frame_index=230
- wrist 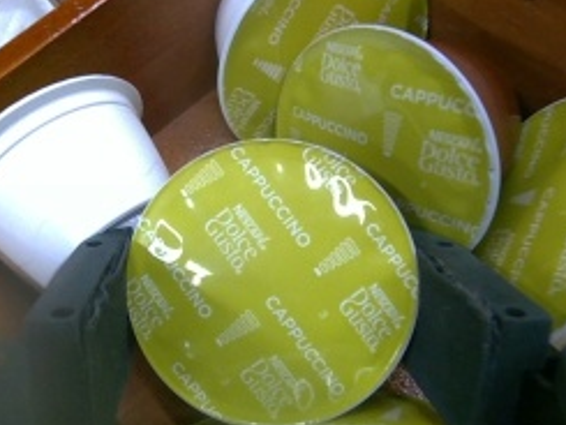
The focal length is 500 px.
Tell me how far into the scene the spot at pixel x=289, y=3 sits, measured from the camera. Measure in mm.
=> 109
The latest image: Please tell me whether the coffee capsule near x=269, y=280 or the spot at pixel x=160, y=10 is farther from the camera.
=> spot at pixel x=160, y=10
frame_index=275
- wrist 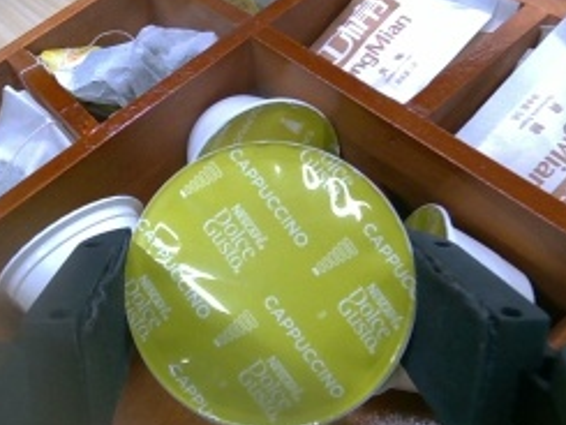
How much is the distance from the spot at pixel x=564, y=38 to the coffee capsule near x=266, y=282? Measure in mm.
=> 126
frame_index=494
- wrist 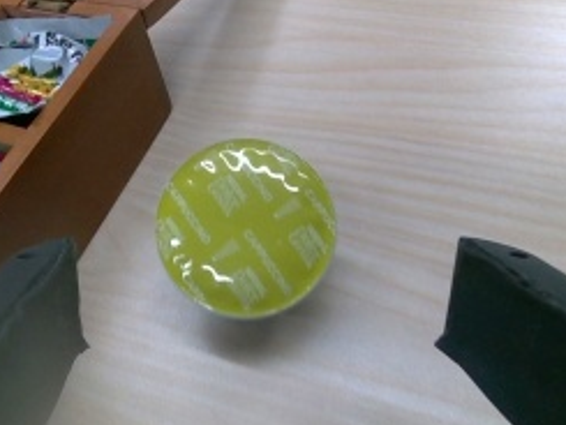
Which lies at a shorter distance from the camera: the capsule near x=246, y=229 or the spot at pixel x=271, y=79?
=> capsule near x=246, y=229
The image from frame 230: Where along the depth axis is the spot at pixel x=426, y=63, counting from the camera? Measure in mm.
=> 97
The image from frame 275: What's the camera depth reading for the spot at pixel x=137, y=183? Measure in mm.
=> 171
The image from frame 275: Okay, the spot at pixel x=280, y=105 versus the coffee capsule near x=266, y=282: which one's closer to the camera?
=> coffee capsule near x=266, y=282
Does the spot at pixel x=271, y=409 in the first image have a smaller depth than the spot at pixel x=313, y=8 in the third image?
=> Yes
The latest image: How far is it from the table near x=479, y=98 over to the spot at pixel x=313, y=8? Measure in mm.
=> 94
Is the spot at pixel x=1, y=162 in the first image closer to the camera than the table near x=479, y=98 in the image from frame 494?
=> Yes
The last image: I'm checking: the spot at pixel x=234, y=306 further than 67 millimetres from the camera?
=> Yes
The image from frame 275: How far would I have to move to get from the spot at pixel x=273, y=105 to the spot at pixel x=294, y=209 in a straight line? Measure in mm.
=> 74
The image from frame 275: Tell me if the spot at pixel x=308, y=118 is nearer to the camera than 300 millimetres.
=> Yes
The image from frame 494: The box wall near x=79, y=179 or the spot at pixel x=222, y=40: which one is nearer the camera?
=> box wall near x=79, y=179
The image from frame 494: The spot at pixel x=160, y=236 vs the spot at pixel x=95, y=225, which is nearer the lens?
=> spot at pixel x=160, y=236
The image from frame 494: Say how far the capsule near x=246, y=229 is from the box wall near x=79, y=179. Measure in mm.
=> 71
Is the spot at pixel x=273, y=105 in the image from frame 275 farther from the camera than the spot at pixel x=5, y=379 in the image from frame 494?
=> Yes
